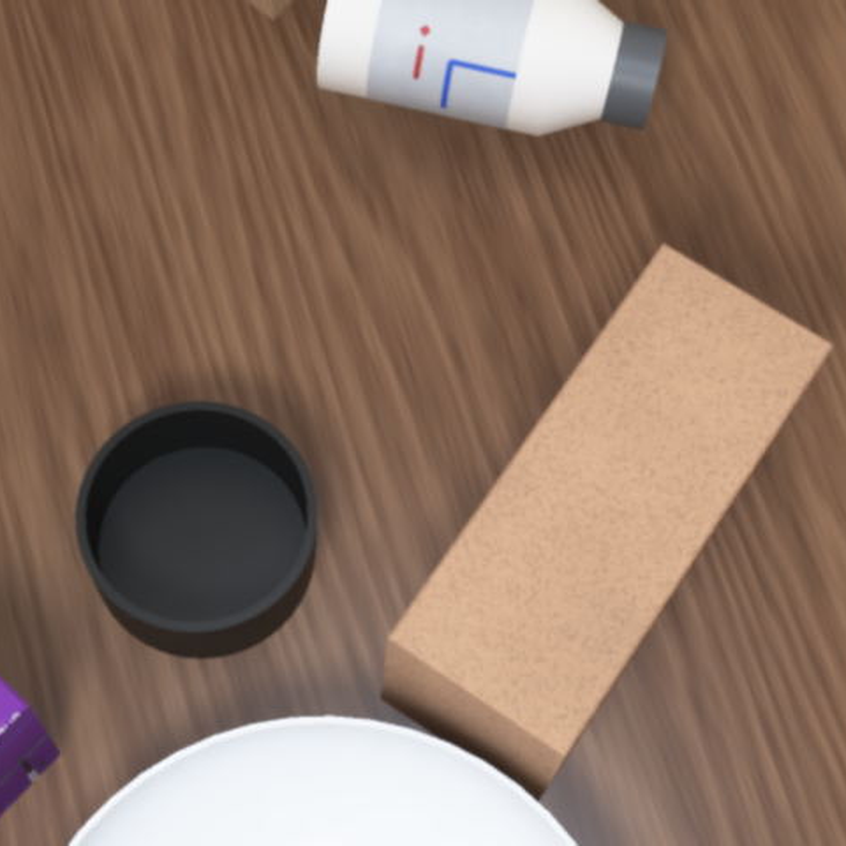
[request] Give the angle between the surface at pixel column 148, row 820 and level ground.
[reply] About 58°
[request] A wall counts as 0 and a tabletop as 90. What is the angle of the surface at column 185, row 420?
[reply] About 1°
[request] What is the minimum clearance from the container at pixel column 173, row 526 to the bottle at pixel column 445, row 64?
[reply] About 110 millimetres
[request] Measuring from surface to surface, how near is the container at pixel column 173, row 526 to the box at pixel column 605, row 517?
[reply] About 33 millimetres
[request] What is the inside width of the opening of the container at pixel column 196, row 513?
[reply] About 59 millimetres
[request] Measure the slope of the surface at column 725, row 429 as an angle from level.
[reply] About 0°
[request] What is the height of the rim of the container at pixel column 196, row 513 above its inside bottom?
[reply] About 28 millimetres
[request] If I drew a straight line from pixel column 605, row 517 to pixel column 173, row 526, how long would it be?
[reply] About 130 millimetres
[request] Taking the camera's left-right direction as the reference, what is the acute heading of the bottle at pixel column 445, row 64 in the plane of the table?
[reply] About 13°
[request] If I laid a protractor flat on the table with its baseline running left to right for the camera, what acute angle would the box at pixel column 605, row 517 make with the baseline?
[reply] About 56°
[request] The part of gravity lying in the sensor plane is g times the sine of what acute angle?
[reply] About 21°
